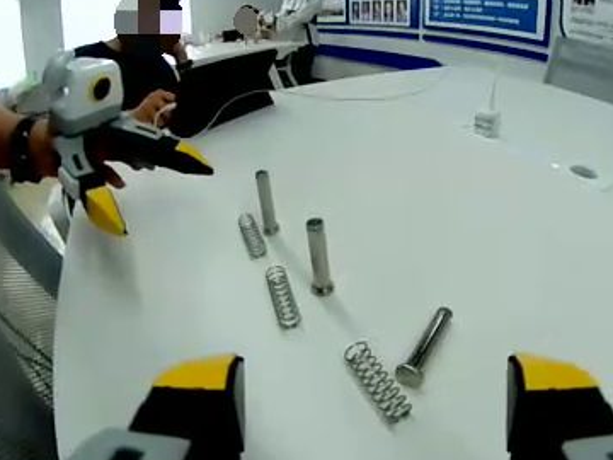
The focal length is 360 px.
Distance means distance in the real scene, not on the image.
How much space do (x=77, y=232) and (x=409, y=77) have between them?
868mm

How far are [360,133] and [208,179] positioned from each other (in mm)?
239

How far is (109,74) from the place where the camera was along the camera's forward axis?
0.265m

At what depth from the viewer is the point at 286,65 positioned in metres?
2.350

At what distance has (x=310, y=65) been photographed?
2.441 metres

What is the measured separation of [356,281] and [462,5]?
2708 mm

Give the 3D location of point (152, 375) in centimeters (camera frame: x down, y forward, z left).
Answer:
(9.5, 20.6, 10.3)

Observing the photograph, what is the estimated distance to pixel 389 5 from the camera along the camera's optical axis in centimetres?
279.2

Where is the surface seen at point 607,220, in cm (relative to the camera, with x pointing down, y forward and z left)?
(-0.1, 27.3, -30.3)

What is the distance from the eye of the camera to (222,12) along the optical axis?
3797mm

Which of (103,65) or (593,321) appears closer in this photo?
(593,321)

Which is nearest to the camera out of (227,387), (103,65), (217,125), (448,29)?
(227,387)

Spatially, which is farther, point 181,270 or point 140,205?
point 140,205

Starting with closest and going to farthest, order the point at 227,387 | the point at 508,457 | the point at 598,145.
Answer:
the point at 227,387 → the point at 508,457 → the point at 598,145

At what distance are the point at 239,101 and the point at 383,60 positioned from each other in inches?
117.77

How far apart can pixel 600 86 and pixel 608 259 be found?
69.60 inches

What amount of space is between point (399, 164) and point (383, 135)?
108 mm

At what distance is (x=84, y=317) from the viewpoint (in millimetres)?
250

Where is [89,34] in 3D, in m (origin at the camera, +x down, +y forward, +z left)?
(-2.086, 3.164, 2.664)

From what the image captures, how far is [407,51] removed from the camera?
2.841 metres

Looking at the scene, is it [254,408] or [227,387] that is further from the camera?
[254,408]

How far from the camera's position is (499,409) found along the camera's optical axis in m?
0.158

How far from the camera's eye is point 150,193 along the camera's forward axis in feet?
1.389
